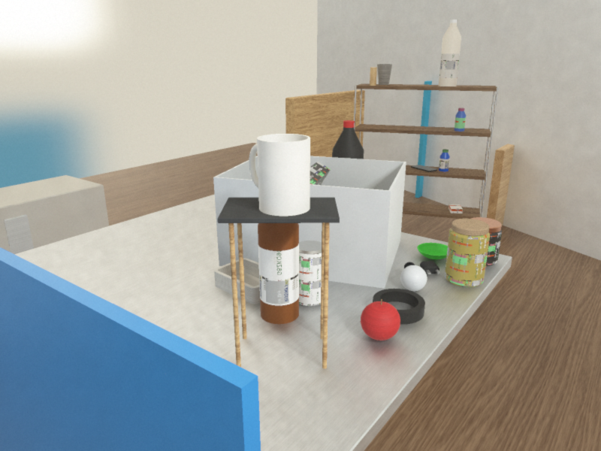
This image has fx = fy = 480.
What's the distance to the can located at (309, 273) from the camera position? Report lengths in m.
Around 0.943 m.

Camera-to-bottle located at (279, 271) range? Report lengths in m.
Around 0.873 m.

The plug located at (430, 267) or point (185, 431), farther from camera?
The plug located at (430, 267).

